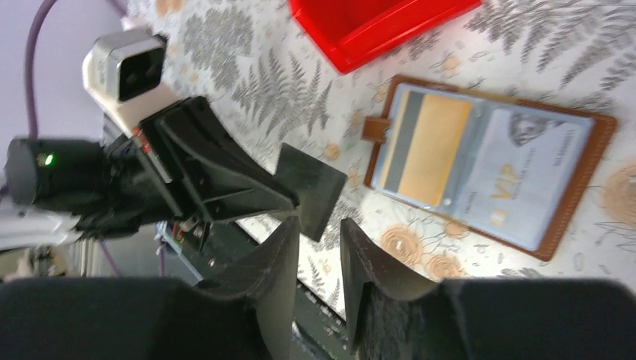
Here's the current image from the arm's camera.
What about the red plastic bin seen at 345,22, within 500 millimetres of the jaw tips?
Yes.
State the distance between the gripper fingertips and the card holder seen at 456,164. (in mm) Use a full sentence.
The card holder seen at 456,164 is located 149 millimetres from the end effector's fingertips.
